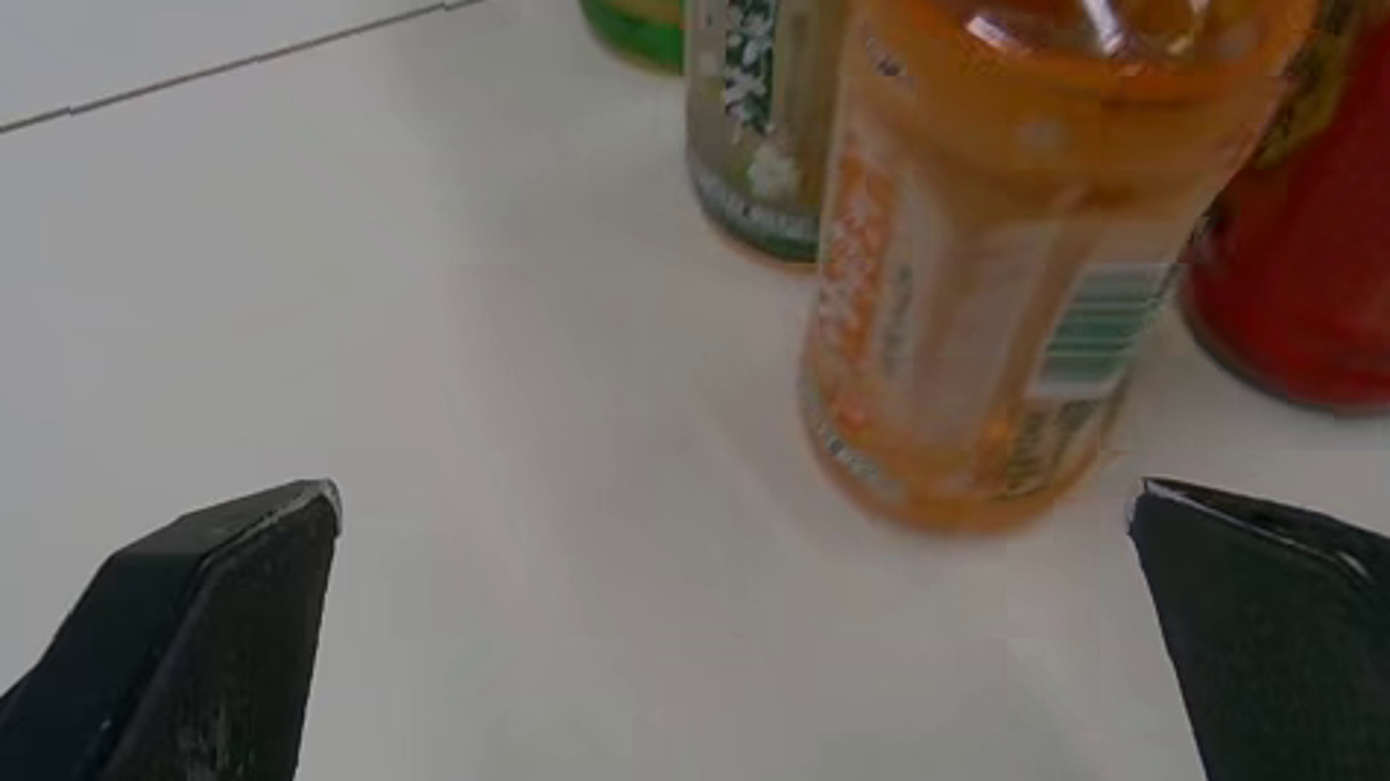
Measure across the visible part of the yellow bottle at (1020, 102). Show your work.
Real size ≈ 5.8 cm
Edge pixels: (843, 80), (1261, 133)
Size in pixels = √((1261 − 843)² + (133 − 80)²) = 421 px
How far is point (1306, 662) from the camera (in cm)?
7.8
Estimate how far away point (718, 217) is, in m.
0.276
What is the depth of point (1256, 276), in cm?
22.9
